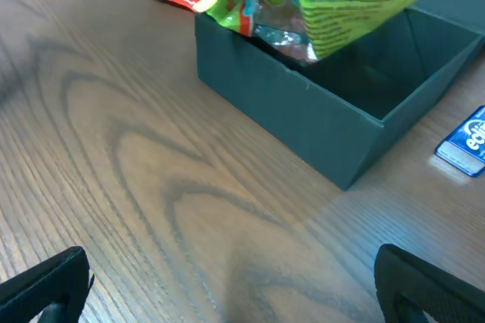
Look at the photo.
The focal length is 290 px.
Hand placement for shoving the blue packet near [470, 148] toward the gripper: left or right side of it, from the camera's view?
Right
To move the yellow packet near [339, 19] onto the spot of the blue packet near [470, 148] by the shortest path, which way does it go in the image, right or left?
Right
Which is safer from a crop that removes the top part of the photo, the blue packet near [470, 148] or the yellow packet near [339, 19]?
The blue packet
